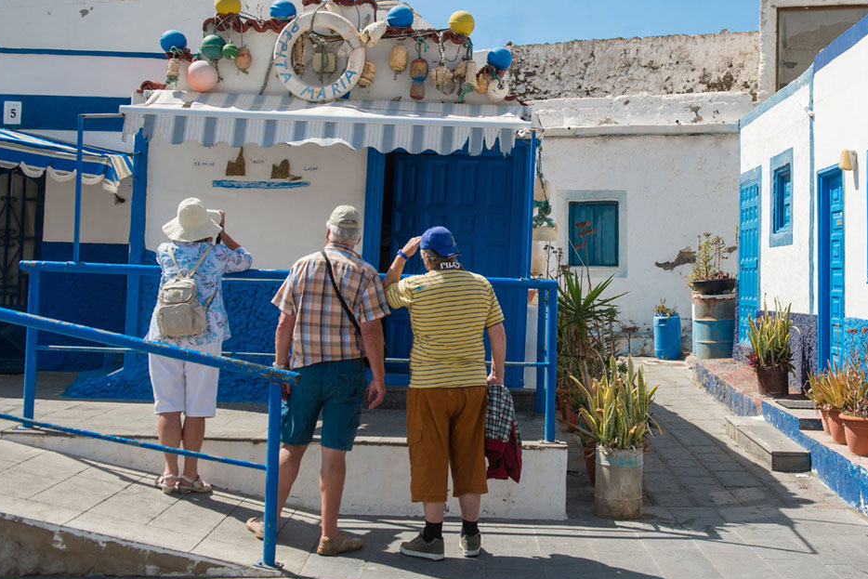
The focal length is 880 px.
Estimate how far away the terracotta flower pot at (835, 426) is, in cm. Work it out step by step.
Endpoints: (829, 407), (838, 444)
Actual size ~ 27.8 cm
Size in the image = sqrt((838 - 829)**2 + (444 - 407)**2) = 38 px
Distance from the camera = focal length * actual size / size in the image = 880 * 27.8 / 38 = 643.8 cm
